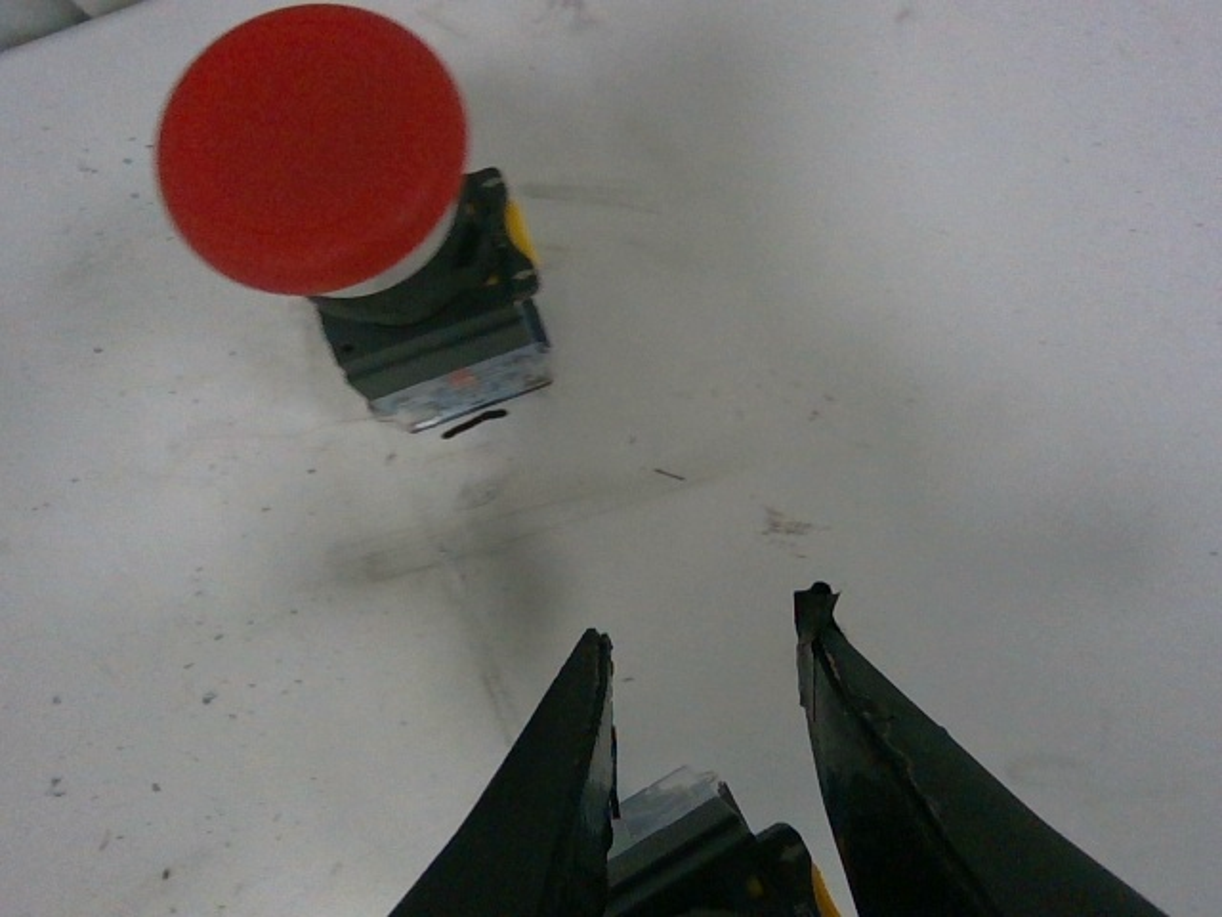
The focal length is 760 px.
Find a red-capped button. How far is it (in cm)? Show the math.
Position in the image: (312, 144)
Opposite edges: (203, 257), (419, 41)
Size in the image = sqrt((419 - 203)^2 + (257 - 41)^2) = 305 px
Actual size: about 3.8 cm
Depth = focal length * actual size / size in the image = 760 * 3.8 / 305 = 9.5 cm
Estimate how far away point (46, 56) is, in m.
0.187
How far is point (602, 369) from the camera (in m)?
0.165
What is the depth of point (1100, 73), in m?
0.173
